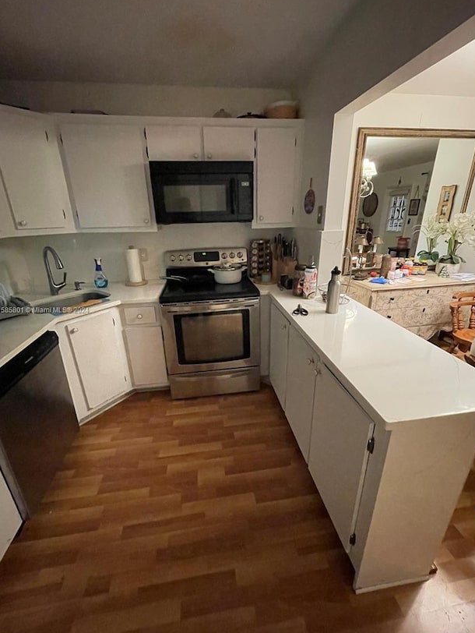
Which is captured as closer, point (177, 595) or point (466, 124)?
point (177, 595)

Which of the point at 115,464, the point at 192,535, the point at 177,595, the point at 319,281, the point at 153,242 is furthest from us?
the point at 153,242

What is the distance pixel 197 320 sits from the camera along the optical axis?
2078 millimetres

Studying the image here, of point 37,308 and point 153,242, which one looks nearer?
point 37,308

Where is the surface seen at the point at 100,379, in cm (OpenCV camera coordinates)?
(-106, 48, 206)

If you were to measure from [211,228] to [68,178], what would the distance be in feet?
3.89

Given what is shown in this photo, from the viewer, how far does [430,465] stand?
3.07 feet

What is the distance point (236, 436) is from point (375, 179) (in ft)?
8.22

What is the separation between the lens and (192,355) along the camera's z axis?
218 centimetres

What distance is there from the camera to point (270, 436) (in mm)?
1929

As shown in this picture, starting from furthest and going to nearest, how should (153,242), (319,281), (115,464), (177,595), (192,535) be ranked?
(153,242)
(319,281)
(115,464)
(192,535)
(177,595)

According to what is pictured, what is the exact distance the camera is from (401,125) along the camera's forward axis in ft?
7.46

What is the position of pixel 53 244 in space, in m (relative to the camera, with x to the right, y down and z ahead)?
(-1.66, -0.65, 2.35)

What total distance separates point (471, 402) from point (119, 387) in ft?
7.31

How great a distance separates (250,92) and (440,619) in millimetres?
3389

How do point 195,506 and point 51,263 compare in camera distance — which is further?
point 51,263

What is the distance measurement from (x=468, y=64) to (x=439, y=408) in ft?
7.79

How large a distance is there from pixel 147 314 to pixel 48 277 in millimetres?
918

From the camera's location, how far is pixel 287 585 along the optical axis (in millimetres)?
1186

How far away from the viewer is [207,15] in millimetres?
1331

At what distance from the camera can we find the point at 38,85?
6.60ft

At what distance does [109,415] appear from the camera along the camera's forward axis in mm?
2165

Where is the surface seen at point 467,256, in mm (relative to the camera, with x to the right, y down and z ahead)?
(2433, -645, 2784)
